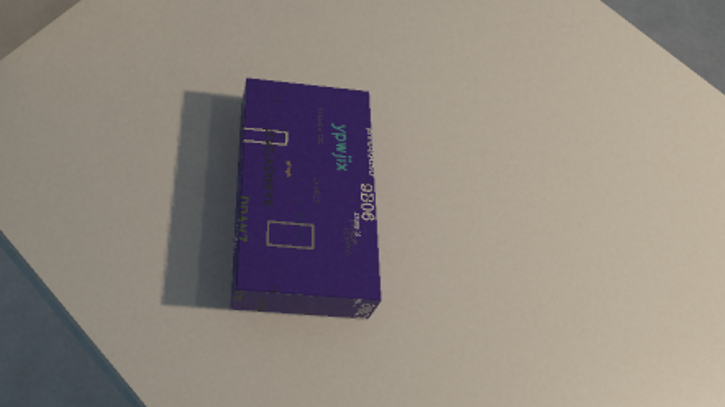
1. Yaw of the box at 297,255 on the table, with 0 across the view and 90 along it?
88°.
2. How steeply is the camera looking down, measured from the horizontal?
57°.
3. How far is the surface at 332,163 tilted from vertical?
90°.
